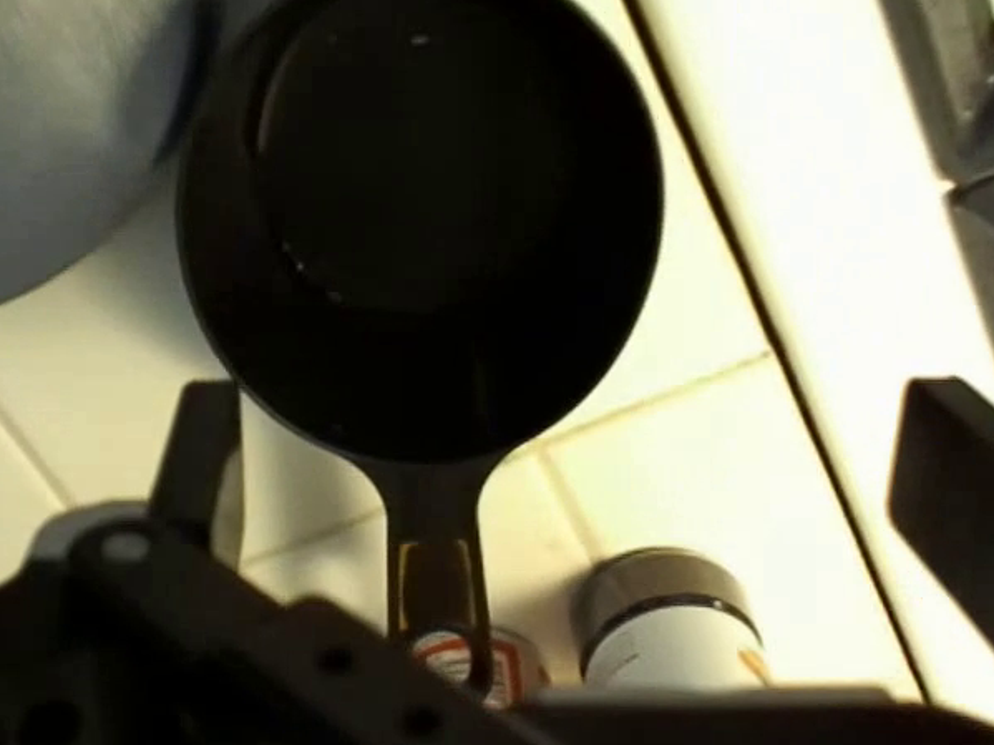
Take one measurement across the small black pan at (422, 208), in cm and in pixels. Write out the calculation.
Actual size ≈ 8.7 cm
Edge pixels: (180, 198), (604, 371)
Size in the image = √((604 - 180)² + (371 - 198)²) = 458 px
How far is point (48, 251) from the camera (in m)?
0.24
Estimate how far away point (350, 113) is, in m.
0.26
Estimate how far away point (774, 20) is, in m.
0.25
